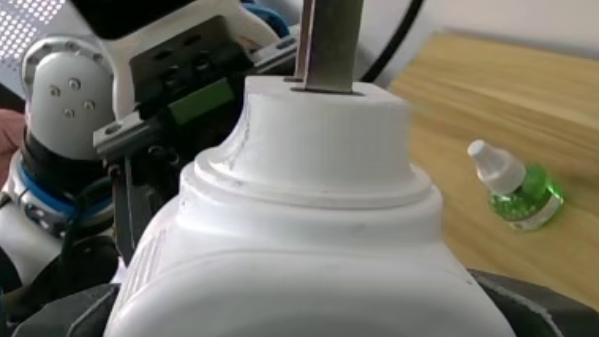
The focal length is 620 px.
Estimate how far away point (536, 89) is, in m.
0.50
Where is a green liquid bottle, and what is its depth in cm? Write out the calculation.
Location: (525, 196)
Edges: (472, 143), (549, 221)
Size in pixels = sqrt((549 - 472)**2 + (221 - 143)**2) = 110 px
Actual size ~ 7.6 cm
Depth = focal length * actual size / size in pixels = 620 * 7.6 / 110 = 42.8 cm
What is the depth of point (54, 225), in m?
0.35
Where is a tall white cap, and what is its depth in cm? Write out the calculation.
Location: (500, 171)
Edges: (473, 159), (521, 183)
Size in pixels = sqrt((521 - 473)**2 + (183 - 159)**2) = 54 px
Actual size ~ 3.6 cm
Depth = focal length * actual size / size in pixels = 620 * 3.6 / 54 = 41.3 cm
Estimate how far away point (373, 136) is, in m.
0.08
